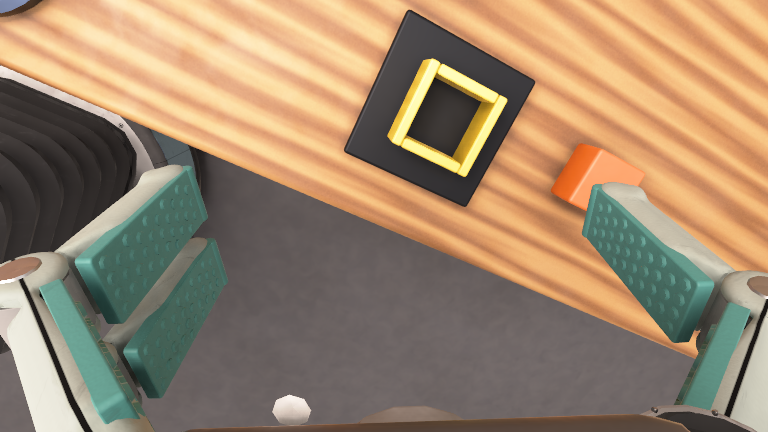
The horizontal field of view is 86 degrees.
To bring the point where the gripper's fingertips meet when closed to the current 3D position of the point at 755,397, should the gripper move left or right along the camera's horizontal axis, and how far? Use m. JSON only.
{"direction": "right", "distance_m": 0.056}

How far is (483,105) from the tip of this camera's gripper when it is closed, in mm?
226

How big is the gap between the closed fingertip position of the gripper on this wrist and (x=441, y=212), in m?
0.244

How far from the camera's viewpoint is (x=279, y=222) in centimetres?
112.8

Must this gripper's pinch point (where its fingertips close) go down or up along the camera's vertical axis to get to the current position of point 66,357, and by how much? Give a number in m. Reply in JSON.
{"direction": "down", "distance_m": 0.020}

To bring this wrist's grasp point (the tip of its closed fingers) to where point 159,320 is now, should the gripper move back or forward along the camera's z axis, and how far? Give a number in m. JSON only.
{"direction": "back", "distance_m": 0.028}

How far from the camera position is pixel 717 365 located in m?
0.068

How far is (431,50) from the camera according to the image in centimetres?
31.8

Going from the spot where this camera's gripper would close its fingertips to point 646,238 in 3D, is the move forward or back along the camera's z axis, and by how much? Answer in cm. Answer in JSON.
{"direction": "back", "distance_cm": 3.1}

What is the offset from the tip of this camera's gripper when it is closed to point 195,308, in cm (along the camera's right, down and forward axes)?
(-6.0, 2.7, -1.2)

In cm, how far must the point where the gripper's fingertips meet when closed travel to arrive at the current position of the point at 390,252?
106.5

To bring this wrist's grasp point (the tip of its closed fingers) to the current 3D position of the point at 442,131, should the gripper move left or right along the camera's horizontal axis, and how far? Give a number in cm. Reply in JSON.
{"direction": "right", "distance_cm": 4.4}

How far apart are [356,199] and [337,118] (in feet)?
0.233

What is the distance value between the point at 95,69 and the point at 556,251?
0.418m

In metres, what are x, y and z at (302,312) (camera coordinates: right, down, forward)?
(-0.244, 0.288, 1.226)

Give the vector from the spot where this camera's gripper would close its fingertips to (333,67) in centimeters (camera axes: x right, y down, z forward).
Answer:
(-4.4, -11.7, 19.0)

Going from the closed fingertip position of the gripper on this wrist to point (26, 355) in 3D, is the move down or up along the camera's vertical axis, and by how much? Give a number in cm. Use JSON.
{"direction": "down", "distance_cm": 2.2}

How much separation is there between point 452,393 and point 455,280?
42.8cm

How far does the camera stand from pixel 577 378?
142.1 centimetres

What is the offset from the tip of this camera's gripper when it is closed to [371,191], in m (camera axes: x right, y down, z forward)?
(-0.015, -0.022, 0.226)
